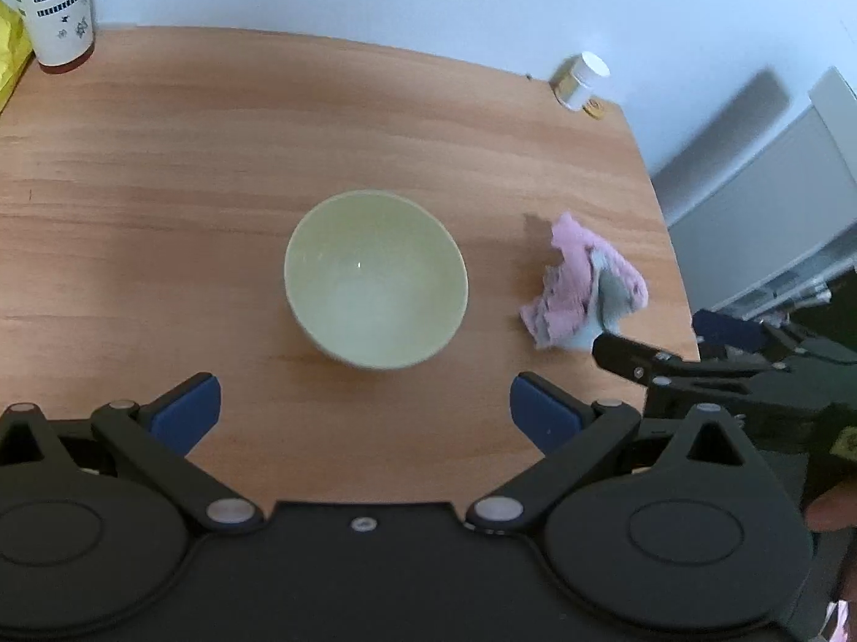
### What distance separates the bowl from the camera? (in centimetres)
32.8

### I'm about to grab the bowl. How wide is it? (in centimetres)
11.7

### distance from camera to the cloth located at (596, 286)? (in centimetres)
35.6

